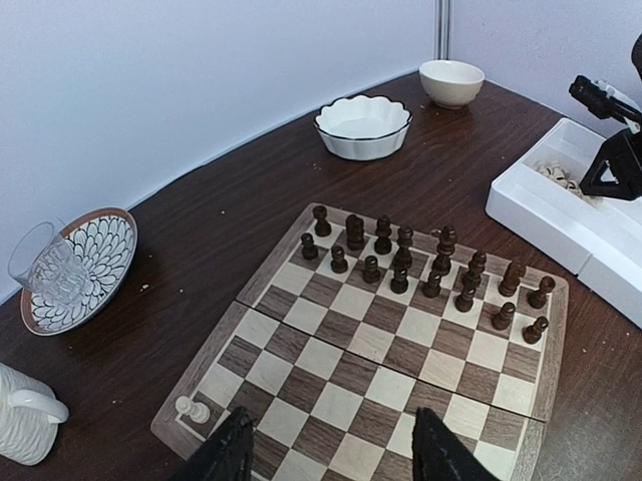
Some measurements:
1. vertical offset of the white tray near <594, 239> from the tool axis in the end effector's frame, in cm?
Down by 3.3 cm.
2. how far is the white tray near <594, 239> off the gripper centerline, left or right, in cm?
Right by 31.2 cm.
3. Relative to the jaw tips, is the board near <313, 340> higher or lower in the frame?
Higher.
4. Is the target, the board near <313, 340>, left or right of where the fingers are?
Left.
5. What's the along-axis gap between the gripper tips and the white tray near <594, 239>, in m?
0.236 m.
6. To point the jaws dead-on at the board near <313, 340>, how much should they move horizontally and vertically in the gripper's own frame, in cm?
Left by 1.7 cm, down by 9.2 cm.
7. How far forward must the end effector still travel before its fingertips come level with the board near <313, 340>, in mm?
153 mm.
